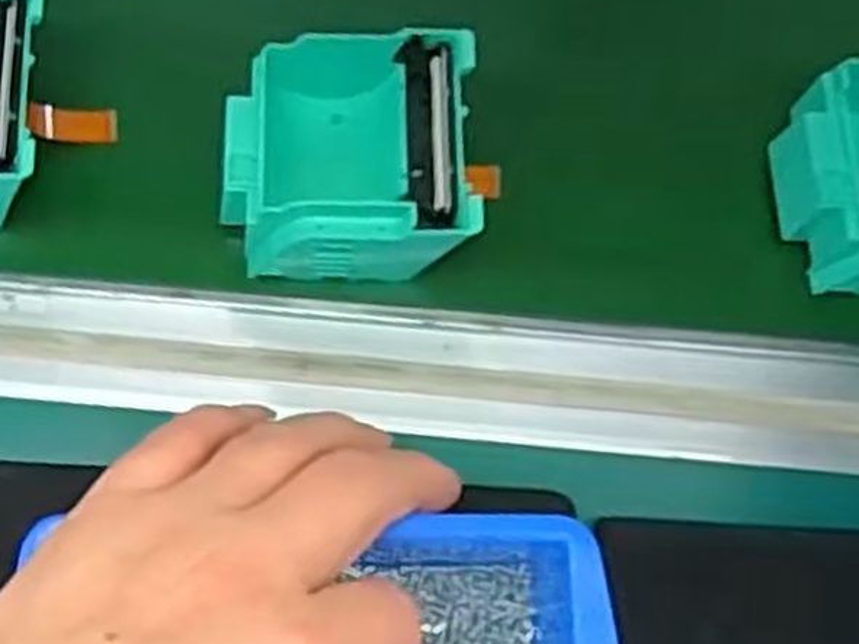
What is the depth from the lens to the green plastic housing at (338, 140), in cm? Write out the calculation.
Edge pixels: (220, 199), (488, 199)
True span across the view ~ 8.9 cm
Span in pixels = 488 - 220 = 268 px
Focal length ~ 1100 px
Depth = focal length * true span / span in pixels = 1100 * 8.9 / 268 = 36.5 cm
